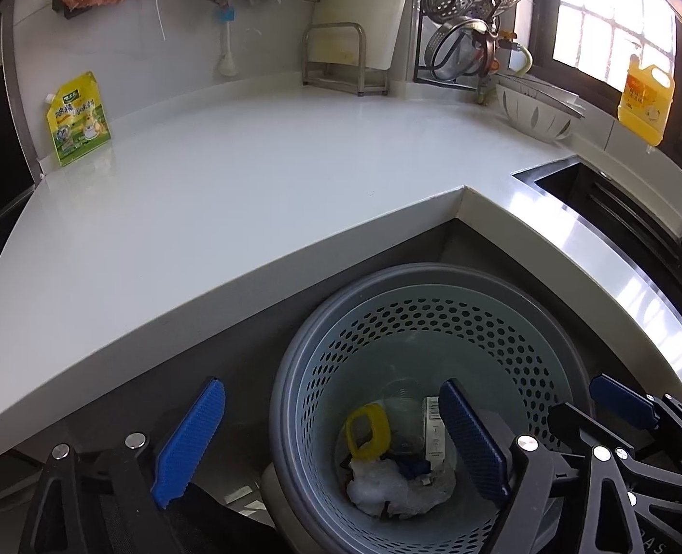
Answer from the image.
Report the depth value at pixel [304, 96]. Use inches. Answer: 20.6 inches.
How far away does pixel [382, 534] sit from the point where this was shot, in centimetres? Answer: 19.0 centimetres.
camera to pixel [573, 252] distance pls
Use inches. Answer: 7.6 inches.
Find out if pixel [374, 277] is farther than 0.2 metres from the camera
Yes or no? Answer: Yes.
